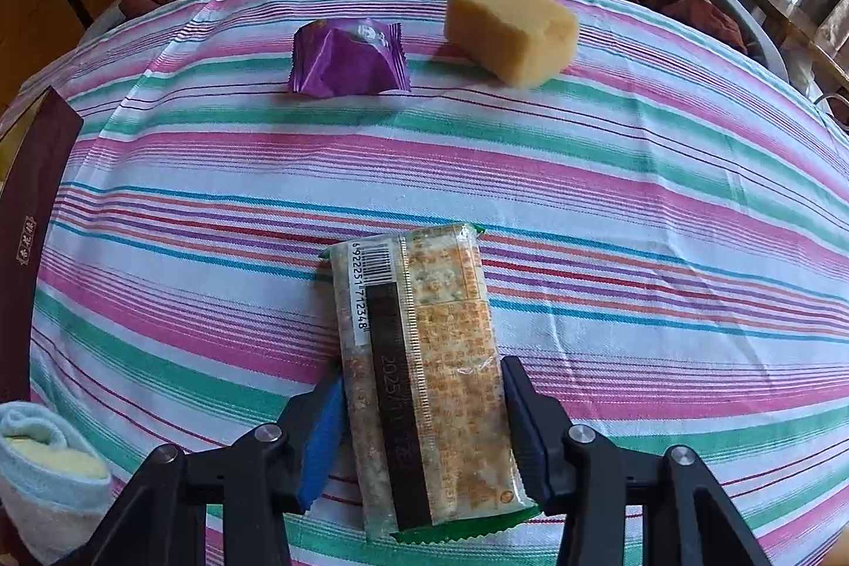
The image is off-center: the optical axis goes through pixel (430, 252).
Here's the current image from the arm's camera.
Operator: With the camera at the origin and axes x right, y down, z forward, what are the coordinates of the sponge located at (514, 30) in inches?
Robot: (1.7, -4.5, 5.5)
